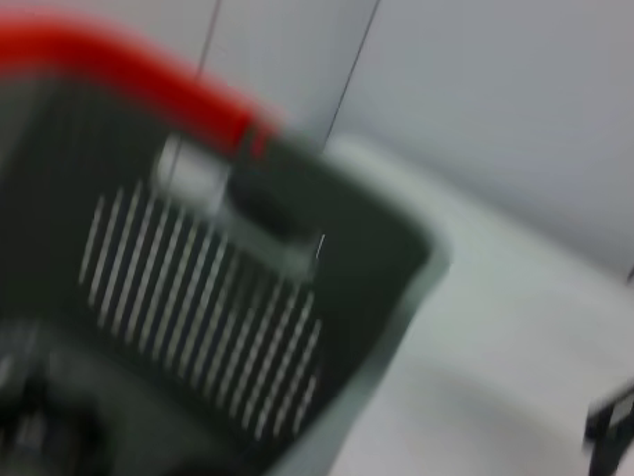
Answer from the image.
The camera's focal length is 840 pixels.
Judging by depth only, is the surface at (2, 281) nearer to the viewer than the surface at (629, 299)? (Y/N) Y
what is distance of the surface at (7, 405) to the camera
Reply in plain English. Looking through the camera, the surface at (7, 405) is about 44.2 centimetres away.
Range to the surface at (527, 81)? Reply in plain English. The estimated depth of the surface at (527, 81) from the camera is 94.3 centimetres.
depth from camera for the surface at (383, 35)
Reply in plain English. The surface at (383, 35) is at a depth of 98.4 centimetres.
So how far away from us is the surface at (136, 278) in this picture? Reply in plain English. Relative to the camera, the surface at (136, 278) sits at a depth of 50.3 centimetres.
